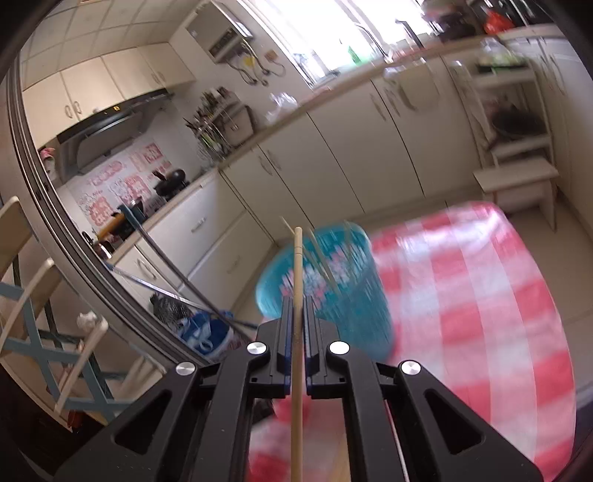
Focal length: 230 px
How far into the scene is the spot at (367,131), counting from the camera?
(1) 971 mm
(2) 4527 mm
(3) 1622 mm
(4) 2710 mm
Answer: 1
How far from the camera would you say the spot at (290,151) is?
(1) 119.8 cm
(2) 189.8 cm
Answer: 1
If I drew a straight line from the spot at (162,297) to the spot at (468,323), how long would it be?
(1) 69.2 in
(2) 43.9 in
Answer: 2
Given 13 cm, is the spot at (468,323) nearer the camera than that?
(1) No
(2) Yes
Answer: 1
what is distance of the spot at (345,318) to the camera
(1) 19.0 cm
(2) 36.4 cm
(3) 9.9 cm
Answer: 1
